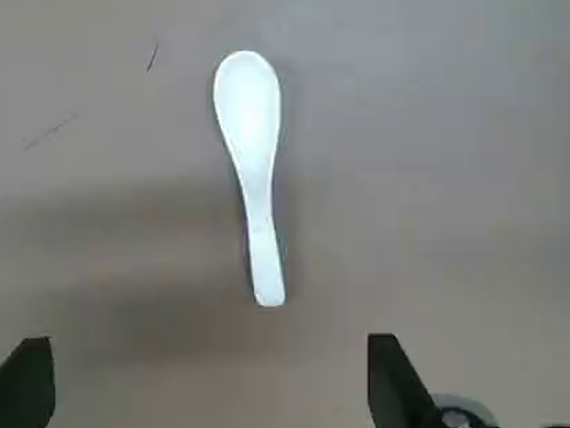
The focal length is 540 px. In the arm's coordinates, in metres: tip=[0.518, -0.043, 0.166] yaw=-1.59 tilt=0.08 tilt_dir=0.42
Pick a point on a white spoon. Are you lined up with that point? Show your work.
White spoon: pixel (247, 84)
Spot straight below the gripper: (240, 234)
Gap right in the picture: about 0.006 m
Gap up in the picture: about 0.085 m
Picture right, in the arm's axes = (cos(yaw), sin(yaw)) = (cos(-1.59), sin(-1.59)) = (-0.019, -1.000)
Picture up, in the arm's axes = (-sin(yaw), cos(yaw)) = (1.000, -0.019)
Move = gap right * picture right + gap up * picture up = 0.006 * (-0.019, -1.000) + 0.085 * (1.000, -0.019) = (0.085, -0.008) m
New position = tip + move = (0.518, -0.043) + (0.085, -0.008) = (0.603, -0.051) m
Distance to move = sqrt(0.085^2 + (-0.008)^2) = 0.085 m
Lined up (within 0.02 m)? 0.085 >= 0.02, so no
